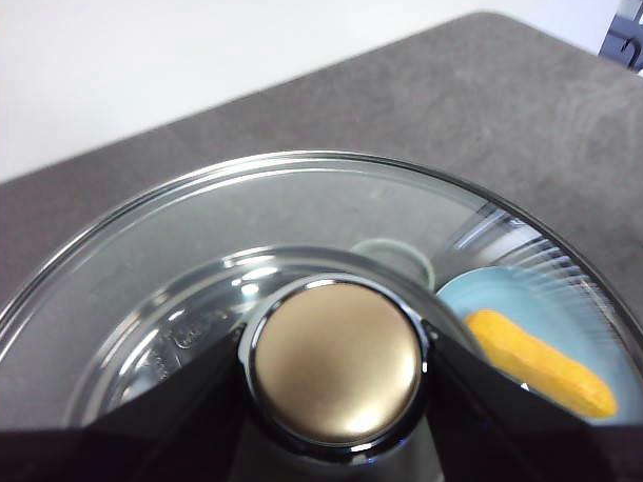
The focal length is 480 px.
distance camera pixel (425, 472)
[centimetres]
13 centimetres
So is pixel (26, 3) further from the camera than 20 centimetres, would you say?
Yes
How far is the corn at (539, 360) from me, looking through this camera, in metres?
0.41 metres
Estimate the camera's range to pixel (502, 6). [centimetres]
102 centimetres
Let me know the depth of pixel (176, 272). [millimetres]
184 millimetres
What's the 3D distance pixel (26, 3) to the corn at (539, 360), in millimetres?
616 millimetres
